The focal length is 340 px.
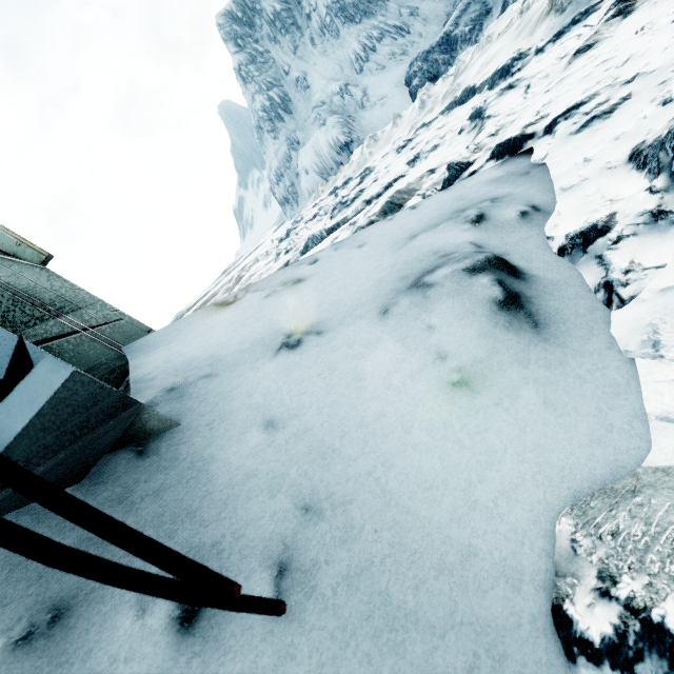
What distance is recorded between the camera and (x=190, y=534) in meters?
0.97

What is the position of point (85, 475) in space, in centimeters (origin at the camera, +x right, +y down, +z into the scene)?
(-83, 46, 112)

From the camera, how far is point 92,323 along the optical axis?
257cm

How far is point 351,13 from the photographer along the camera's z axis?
57.2 ft

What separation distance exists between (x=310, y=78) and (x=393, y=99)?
20.7ft

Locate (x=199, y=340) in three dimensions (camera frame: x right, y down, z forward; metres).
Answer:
(-0.81, 0.02, 1.99)

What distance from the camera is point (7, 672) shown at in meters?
0.75

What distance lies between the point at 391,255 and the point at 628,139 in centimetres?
143

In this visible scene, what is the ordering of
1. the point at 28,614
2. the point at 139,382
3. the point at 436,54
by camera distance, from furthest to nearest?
the point at 436,54, the point at 139,382, the point at 28,614

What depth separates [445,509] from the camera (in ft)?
3.03

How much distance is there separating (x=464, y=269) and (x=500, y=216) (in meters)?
0.70

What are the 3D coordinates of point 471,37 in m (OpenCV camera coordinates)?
(5.25, -11.70, 13.16)

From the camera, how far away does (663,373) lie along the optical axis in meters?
1.04

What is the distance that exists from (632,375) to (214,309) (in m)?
2.24

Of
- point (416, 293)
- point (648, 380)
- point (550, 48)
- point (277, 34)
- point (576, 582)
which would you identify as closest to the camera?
point (576, 582)

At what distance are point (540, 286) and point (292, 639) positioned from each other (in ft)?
4.82

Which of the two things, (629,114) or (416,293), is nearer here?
(416,293)

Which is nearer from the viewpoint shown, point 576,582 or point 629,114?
point 576,582

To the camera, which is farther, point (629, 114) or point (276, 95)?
point (276, 95)

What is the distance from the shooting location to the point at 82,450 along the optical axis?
88 cm

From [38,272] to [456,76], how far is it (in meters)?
12.6

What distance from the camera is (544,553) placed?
81 centimetres

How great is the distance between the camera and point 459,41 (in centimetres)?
1357
